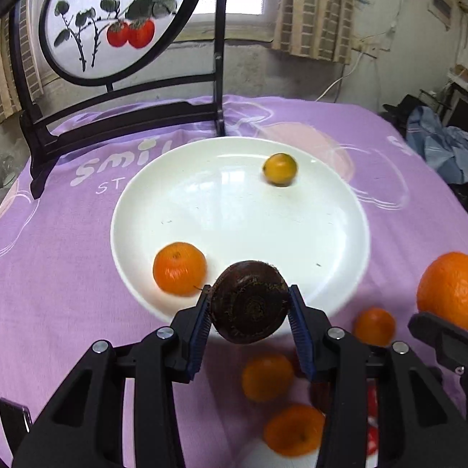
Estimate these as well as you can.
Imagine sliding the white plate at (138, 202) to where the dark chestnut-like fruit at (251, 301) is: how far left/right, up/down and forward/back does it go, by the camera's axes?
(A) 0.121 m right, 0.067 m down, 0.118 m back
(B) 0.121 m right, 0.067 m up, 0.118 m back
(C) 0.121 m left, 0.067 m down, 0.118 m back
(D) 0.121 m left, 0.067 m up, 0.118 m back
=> A
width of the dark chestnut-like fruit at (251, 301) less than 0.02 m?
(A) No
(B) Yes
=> A
